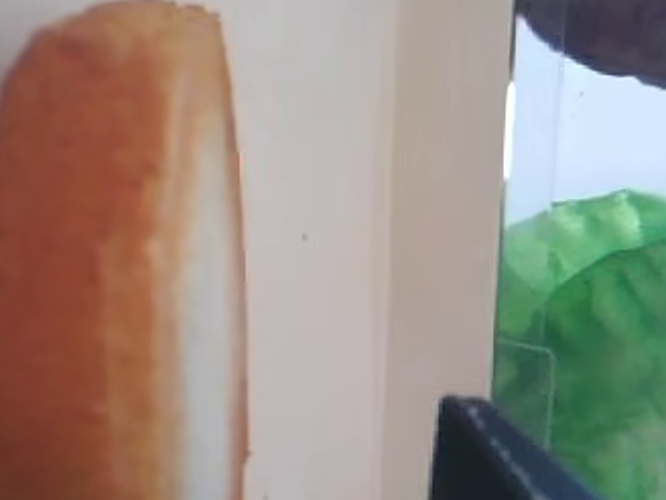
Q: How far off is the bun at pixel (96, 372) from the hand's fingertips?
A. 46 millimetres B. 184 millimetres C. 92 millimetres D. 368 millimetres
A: A
